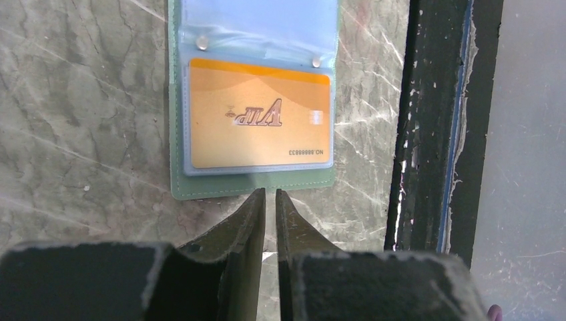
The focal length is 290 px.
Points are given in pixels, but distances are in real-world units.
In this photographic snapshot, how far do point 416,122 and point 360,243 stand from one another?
11.0 centimetres

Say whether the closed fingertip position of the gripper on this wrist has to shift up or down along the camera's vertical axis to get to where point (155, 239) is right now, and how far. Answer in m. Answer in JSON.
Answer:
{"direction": "down", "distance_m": 0.022}

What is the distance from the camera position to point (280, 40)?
6.47 inches

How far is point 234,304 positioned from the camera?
0.063m

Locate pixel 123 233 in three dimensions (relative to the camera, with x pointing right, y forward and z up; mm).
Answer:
(-79, 143, -35)

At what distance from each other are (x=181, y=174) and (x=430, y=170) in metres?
0.211

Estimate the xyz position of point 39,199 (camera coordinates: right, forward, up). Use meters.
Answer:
(-0.107, 0.125, -0.016)

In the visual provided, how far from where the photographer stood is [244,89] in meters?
0.154

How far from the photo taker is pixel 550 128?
1.178 feet

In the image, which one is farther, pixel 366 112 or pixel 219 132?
pixel 366 112

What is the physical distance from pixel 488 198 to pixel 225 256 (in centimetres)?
32.9

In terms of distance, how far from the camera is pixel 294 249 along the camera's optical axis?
7.5 cm

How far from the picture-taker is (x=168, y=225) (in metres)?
0.153

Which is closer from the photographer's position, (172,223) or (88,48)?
(88,48)

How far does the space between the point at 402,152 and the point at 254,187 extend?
0.136 meters

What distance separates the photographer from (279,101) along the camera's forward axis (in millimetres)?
164

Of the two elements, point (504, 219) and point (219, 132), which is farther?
point (504, 219)

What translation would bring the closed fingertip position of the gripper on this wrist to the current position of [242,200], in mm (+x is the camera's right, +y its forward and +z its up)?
(-17, 22, -6)

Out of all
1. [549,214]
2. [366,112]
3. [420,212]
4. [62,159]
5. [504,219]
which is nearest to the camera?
[62,159]

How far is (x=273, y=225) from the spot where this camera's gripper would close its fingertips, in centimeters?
4.1

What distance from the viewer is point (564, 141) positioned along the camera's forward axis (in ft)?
1.262

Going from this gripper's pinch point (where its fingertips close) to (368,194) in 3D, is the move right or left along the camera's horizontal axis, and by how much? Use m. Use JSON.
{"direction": "right", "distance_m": 0.073}

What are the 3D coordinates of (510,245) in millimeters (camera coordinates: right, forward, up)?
(269, 336, -98)

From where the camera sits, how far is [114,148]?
0.450 feet

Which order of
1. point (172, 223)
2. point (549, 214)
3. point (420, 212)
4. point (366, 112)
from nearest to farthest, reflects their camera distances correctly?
point (172, 223)
point (366, 112)
point (420, 212)
point (549, 214)

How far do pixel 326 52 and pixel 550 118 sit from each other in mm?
359

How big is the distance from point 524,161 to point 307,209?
0.303 meters
